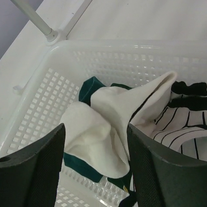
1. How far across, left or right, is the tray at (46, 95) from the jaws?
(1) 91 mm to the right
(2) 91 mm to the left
2
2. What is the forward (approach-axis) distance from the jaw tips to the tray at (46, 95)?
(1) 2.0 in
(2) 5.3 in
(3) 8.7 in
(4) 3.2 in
2
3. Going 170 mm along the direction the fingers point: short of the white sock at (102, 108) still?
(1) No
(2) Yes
1
